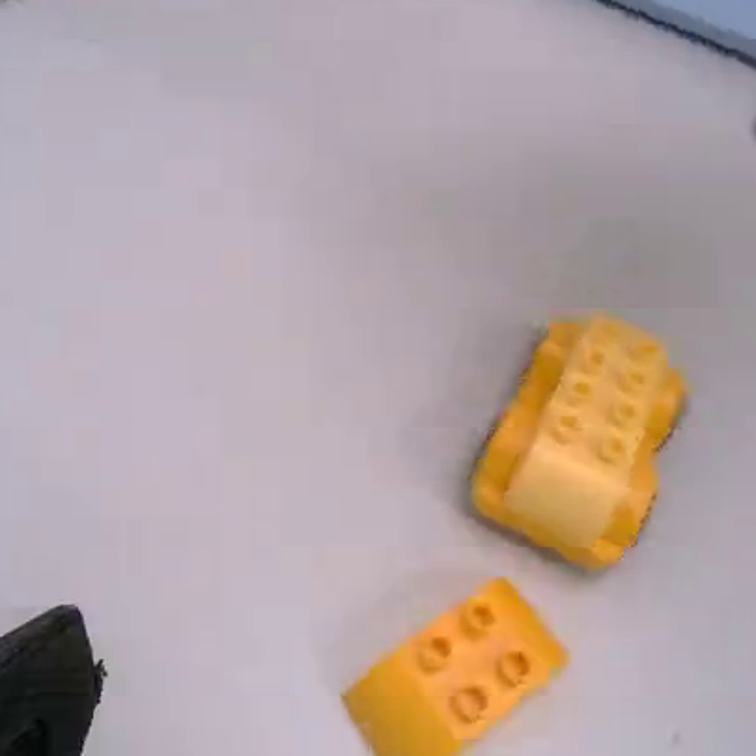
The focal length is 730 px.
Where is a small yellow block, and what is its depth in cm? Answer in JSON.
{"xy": [456, 682], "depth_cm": 19.9}
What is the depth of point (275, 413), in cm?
26.5
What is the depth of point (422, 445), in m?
0.269
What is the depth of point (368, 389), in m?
0.280
